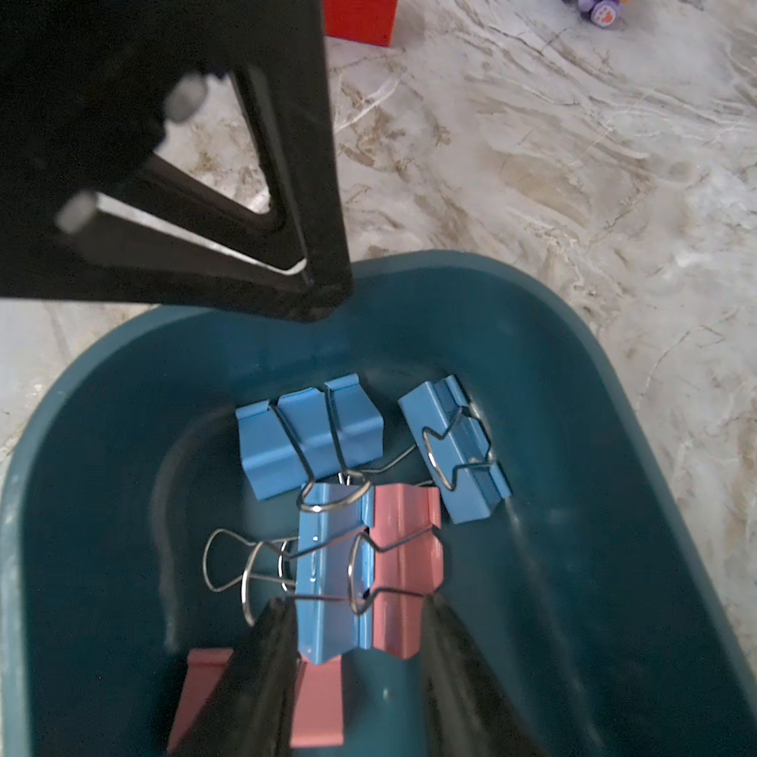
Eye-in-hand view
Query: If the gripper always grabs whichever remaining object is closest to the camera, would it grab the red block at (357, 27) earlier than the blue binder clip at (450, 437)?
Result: no
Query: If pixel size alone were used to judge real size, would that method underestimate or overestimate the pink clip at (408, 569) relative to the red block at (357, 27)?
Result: overestimate
